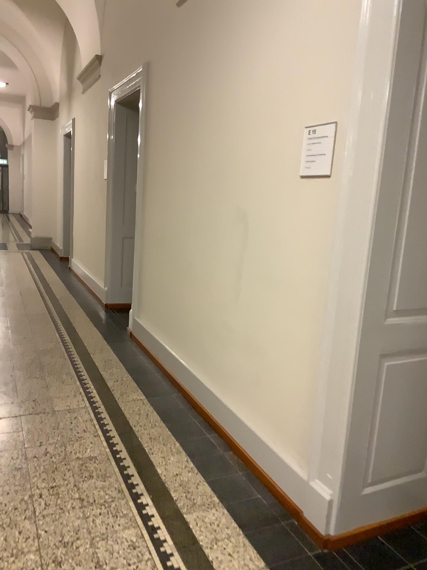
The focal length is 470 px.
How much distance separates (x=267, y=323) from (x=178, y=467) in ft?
2.92

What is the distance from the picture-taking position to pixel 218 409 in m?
2.85

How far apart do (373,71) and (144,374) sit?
108 inches

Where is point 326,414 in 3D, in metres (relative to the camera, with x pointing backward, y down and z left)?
(-1.96, 0.56, -0.47)

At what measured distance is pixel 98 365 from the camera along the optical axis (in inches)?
151

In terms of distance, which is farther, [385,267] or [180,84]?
[180,84]

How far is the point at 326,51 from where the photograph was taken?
6.49 ft

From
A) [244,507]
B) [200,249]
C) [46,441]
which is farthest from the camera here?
[200,249]

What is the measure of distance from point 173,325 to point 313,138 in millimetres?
2008

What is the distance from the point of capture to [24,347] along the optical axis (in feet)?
13.5

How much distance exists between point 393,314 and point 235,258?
1071 mm

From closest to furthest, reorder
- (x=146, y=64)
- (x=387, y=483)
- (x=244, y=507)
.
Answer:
(x=387, y=483)
(x=244, y=507)
(x=146, y=64)

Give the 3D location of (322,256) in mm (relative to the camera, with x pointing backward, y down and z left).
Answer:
(-2029, -97, -472)

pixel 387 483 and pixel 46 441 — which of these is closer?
pixel 387 483

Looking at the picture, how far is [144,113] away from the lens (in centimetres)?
443

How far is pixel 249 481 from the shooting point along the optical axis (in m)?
2.38

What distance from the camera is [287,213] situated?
226 centimetres

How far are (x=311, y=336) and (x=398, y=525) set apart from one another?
36.1 inches

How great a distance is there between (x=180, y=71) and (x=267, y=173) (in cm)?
159

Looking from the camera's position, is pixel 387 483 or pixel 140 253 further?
pixel 140 253

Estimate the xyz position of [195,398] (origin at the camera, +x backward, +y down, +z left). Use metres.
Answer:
(-3.19, 0.81, 0.11)

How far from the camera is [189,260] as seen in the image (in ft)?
11.0

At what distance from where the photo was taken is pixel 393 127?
1.69 m
